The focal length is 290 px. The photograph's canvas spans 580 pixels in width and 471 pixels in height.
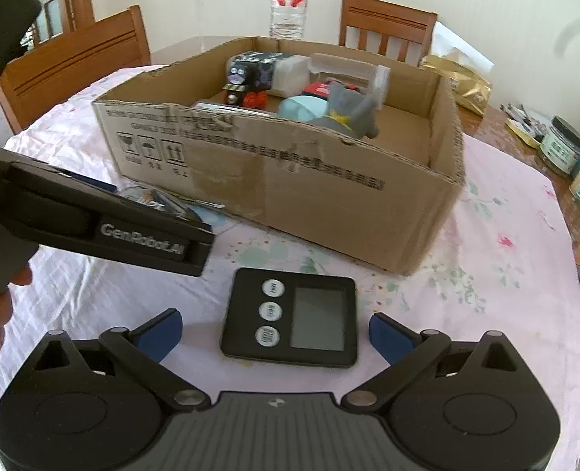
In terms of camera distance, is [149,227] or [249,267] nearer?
[149,227]

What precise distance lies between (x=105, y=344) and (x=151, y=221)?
0.147 ft

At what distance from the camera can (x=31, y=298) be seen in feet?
0.456

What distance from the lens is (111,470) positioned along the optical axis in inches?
1.12

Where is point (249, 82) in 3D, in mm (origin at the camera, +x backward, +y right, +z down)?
(-239, -35, -140)

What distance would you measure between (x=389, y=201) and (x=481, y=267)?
11.2 cm

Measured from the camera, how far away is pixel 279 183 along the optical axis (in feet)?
0.500

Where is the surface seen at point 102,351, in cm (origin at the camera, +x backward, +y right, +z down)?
(-7.0, -5.7, 3.5)

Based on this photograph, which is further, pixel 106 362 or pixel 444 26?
pixel 444 26

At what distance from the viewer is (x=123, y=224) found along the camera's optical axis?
0.087m

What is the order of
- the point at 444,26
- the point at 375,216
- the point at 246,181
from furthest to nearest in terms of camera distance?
1. the point at 444,26
2. the point at 246,181
3. the point at 375,216

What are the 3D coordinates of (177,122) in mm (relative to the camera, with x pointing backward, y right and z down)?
(-149, -64, -65)

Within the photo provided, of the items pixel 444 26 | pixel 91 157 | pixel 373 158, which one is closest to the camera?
pixel 373 158

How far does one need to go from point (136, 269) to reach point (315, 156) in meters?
0.126

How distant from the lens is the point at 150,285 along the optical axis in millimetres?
157

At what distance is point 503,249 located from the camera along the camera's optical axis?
191mm

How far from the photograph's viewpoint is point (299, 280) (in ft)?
0.521

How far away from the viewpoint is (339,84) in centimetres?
17.2

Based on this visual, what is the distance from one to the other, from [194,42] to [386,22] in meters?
0.768

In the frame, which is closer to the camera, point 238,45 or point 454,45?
point 238,45

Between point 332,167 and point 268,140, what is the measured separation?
0.108 feet

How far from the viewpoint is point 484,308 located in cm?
15.7

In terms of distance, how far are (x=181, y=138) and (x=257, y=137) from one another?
0.053 metres
